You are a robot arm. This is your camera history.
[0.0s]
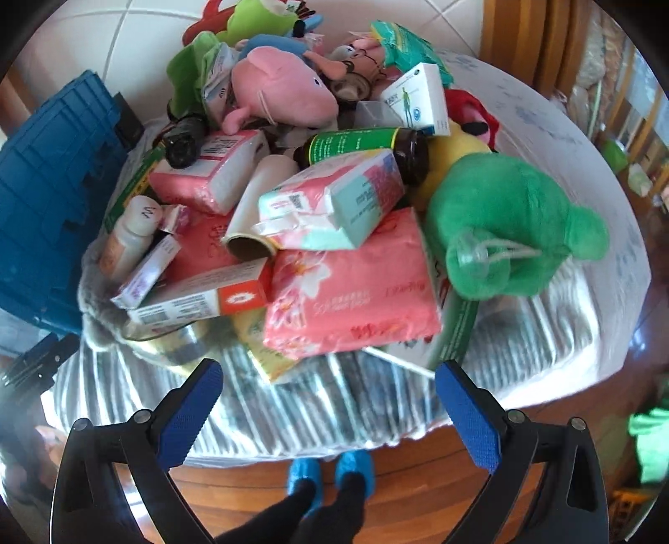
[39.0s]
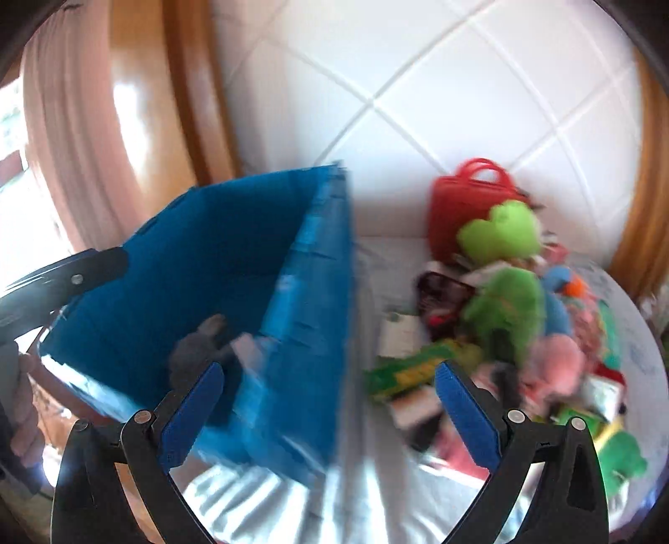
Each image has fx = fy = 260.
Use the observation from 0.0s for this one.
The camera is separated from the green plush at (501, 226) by 12.2 centimetres.
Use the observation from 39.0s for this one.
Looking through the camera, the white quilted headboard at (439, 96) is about 50.7 centimetres away.
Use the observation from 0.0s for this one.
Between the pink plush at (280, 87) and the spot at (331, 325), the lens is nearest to the spot at (331, 325).
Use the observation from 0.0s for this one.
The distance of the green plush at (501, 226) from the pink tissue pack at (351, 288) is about 9.7 centimetres.
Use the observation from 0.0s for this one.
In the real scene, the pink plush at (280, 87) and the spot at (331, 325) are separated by 20.8 centimetres, point to point.
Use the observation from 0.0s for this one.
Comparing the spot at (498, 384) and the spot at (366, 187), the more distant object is the spot at (498, 384).
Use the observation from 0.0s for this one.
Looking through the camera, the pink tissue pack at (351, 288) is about 15.1 centimetres away.
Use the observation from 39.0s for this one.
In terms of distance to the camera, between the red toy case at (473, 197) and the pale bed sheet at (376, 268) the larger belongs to the pale bed sheet.
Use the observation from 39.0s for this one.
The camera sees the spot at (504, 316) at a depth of 34.6 centimetres.
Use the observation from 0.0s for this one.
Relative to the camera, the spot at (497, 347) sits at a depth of 18.9 centimetres.
